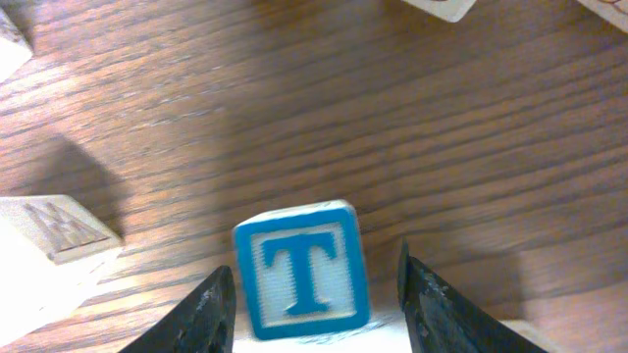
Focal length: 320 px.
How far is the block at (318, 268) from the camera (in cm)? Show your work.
Physical size ≈ 3.0 cm
Edge pixels: (243, 281), (363, 261)
Size in the image = √((363 − 243)² + (281 − 261)²) = 122 px
Depth = focal length × physical size ÷ size in the image = 320 × 3.0 ÷ 122 = 7.9 cm
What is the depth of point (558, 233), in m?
0.103
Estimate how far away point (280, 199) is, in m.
0.109
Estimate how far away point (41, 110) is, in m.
0.114
